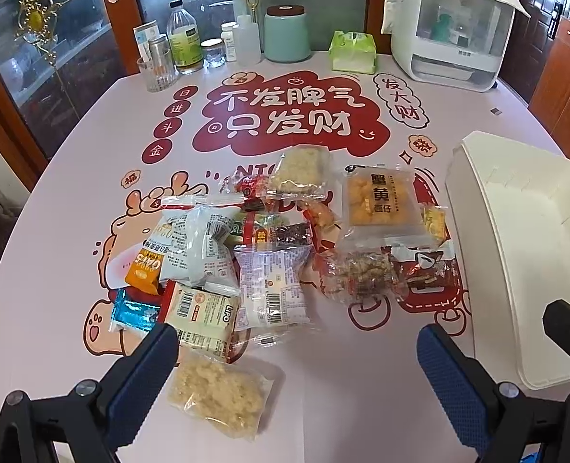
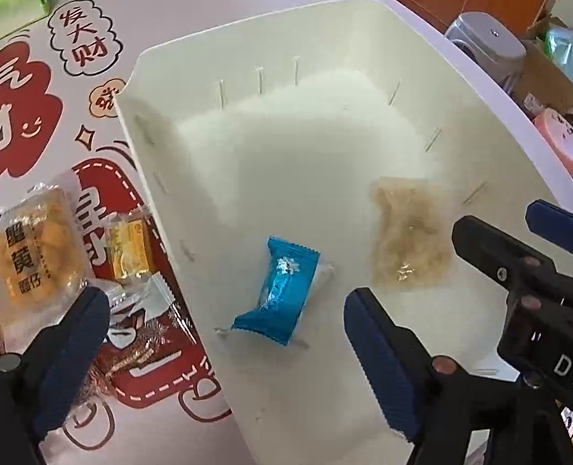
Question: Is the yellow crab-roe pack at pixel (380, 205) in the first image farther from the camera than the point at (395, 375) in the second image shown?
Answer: yes

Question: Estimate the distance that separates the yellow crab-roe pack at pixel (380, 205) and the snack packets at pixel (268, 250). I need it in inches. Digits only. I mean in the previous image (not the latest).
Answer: 5.1

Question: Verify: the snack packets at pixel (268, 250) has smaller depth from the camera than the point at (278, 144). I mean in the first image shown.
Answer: yes

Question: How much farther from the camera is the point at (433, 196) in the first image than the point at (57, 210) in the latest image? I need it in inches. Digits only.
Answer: 6.2

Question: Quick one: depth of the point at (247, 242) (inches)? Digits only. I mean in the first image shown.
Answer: 12.5

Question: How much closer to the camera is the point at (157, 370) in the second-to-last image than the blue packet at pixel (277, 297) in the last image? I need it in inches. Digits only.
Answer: 4.9

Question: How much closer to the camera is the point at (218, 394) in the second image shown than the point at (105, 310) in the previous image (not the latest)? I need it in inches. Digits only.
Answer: 3.2

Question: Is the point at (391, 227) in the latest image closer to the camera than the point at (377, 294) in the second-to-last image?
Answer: yes

